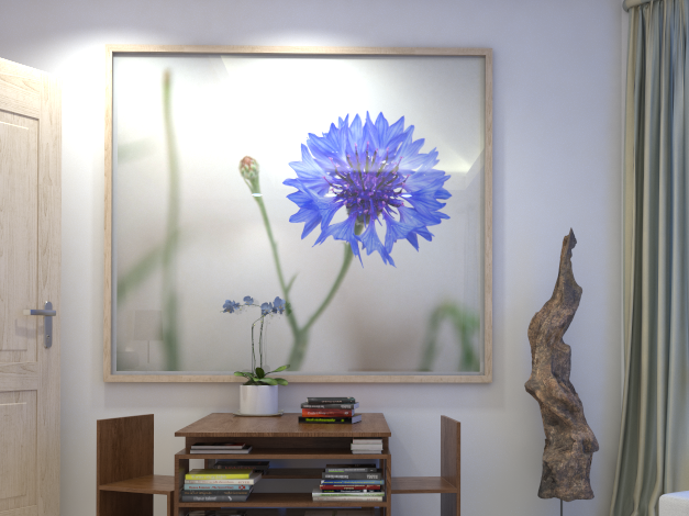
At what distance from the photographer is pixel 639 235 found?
4196 mm

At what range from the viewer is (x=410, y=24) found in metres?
4.35

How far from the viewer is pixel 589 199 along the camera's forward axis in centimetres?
428

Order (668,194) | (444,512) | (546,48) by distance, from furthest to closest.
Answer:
(546,48) → (668,194) → (444,512)

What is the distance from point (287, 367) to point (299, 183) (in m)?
0.80

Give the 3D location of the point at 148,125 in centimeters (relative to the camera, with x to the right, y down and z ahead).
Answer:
(-85, -57, 431)

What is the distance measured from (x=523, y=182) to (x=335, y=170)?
2.71 ft

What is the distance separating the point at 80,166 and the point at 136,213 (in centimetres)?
32

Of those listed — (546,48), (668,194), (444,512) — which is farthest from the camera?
(546,48)

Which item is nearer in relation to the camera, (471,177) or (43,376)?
(43,376)

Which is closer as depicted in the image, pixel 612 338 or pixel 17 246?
pixel 17 246

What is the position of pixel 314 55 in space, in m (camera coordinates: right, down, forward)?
(-0.13, -0.88, 4.33)

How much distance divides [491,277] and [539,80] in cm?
89

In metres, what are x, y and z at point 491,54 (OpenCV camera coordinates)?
(0.64, -0.89, 4.31)

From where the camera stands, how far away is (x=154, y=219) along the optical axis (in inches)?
168

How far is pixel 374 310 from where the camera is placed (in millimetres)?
4234

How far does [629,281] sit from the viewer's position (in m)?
4.18

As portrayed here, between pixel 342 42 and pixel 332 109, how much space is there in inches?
11.8

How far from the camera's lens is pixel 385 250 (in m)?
4.26

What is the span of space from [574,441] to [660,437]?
14.6 inches

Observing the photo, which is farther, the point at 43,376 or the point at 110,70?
the point at 110,70

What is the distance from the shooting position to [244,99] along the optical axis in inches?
170

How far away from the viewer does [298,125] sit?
4.31 meters
